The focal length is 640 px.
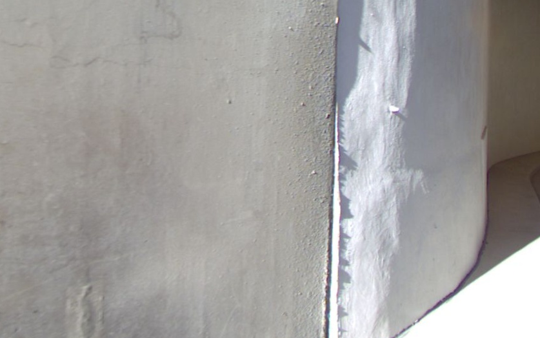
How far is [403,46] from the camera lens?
3809 mm

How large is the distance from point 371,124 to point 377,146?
0.12m

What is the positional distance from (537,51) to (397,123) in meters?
12.6

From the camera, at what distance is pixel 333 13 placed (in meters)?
3.13

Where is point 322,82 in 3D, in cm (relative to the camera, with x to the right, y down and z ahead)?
(24, -39, 312)

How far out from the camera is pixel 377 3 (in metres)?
3.52

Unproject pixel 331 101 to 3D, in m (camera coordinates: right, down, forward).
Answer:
(0.28, -0.32, 3.19)

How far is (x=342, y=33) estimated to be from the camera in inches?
127

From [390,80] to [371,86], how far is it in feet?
0.65

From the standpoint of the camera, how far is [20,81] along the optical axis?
6.06 ft

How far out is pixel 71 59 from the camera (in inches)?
77.2

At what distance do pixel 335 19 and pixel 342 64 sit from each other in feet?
0.78

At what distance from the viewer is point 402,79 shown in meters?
3.82

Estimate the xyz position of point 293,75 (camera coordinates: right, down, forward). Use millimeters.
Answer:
(102, -404, 2932)

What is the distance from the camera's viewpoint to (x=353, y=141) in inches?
133

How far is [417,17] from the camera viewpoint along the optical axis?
3924 millimetres
